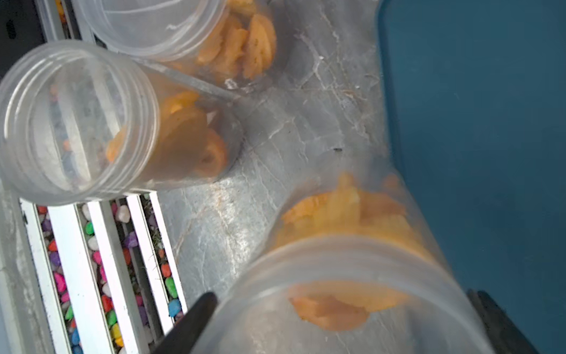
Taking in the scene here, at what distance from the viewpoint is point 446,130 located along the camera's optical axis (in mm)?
239

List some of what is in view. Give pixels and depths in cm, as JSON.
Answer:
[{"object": "blue tray", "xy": [562, 132], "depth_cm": 22.2}]

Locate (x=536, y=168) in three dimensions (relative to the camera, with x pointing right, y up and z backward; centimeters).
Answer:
(17.5, 0.4, -22.7)

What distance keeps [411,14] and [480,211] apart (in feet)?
0.457

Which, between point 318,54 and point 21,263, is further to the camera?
point 21,263

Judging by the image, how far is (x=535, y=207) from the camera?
9.01 inches

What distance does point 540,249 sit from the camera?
0.754 ft

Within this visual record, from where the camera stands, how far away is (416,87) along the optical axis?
0.796 ft

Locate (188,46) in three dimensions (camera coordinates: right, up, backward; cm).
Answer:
(-4.0, 5.3, -15.7)

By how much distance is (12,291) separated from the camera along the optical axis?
313 millimetres

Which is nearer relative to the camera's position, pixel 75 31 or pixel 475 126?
pixel 475 126

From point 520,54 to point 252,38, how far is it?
0.189 meters

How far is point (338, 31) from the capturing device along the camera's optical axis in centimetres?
25.5

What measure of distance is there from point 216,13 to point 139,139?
59 mm

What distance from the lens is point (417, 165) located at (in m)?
0.245

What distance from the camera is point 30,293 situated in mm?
311

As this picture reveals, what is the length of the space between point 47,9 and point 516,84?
1.213ft
